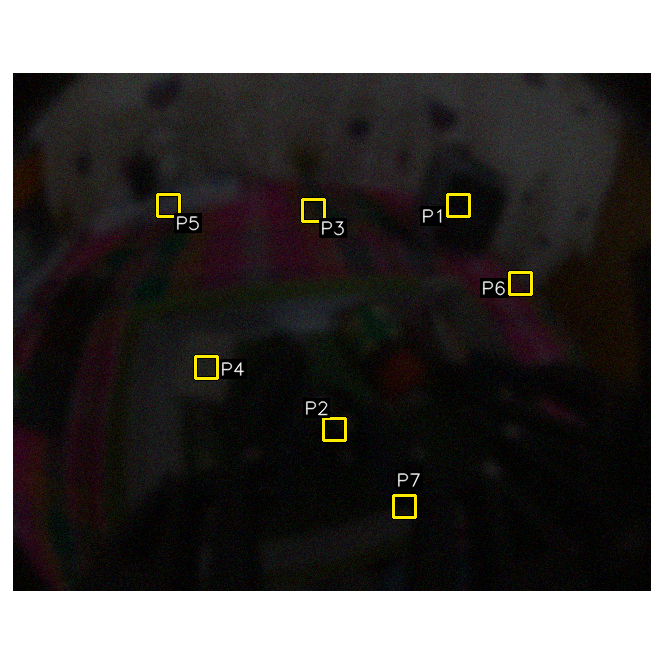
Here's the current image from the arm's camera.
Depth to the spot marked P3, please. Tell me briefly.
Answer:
Close to 294 mm.
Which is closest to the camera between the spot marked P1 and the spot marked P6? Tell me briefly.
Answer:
The nearer one is the spot marked P1.
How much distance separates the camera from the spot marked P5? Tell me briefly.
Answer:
That's 247 mm.
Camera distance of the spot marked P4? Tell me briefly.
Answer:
114 mm from the camera.
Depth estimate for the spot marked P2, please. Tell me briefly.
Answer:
Approximately 106 mm.
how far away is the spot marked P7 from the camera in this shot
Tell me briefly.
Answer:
It's roughly 64 mm from the lens.
